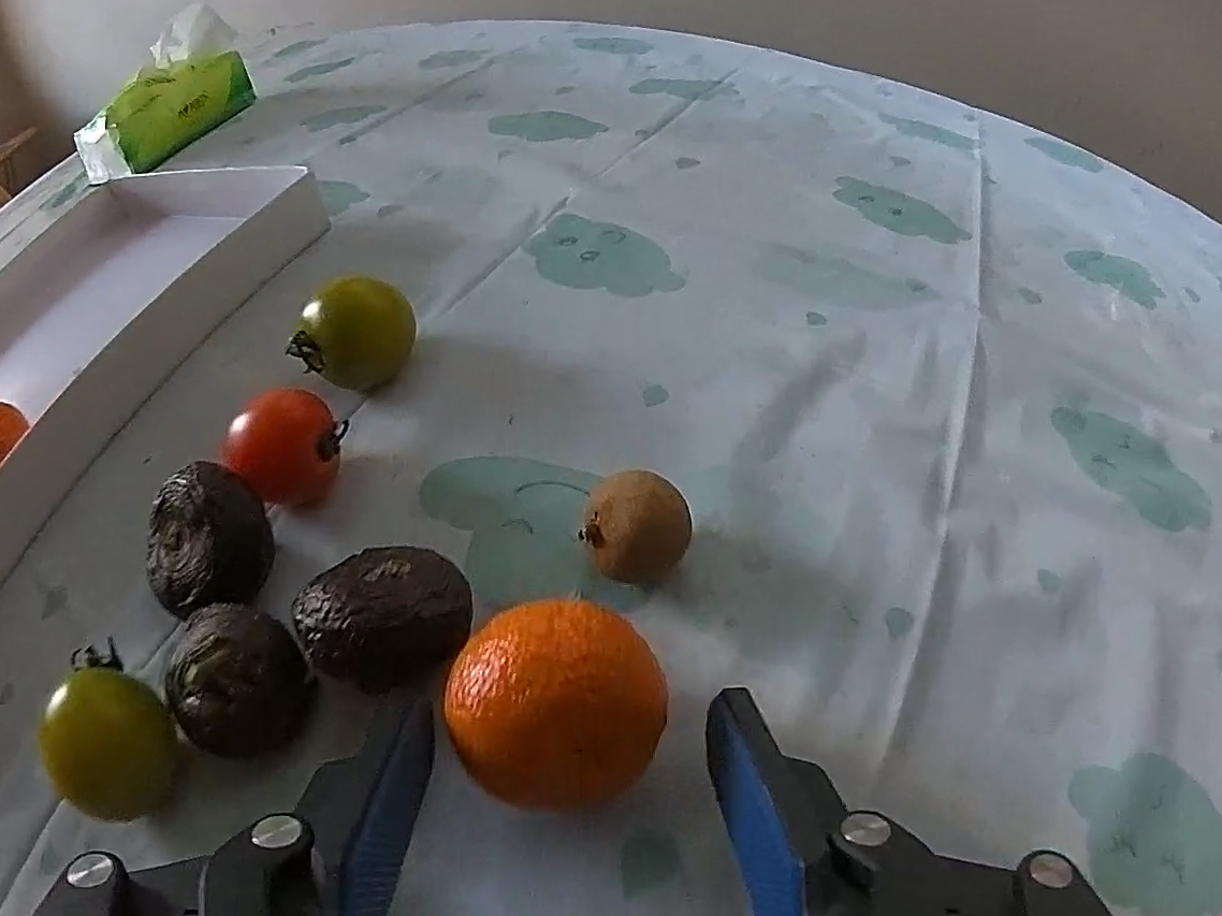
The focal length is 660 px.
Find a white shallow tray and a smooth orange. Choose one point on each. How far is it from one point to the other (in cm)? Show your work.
White shallow tray: pixel (74, 335), depth ≈ 24.2 cm
Smooth orange: pixel (557, 694), depth ≈ 10.4 cm
Offset across the image ≈ 26.5 cm
Depth offset = 24.2 - 10.4 = 13.8 cm
Straight-line distance = sqrt(offset across the image^2 + depth offset^2) = sqrt(26.5^2 + 13.8^2) = 29.9 cm
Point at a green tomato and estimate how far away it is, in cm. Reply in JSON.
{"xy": [354, 335], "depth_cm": 17.5}
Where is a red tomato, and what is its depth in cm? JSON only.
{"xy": [282, 441], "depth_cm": 15.5}
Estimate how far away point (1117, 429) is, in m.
0.167
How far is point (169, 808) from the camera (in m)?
0.127
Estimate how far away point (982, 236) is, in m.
0.231
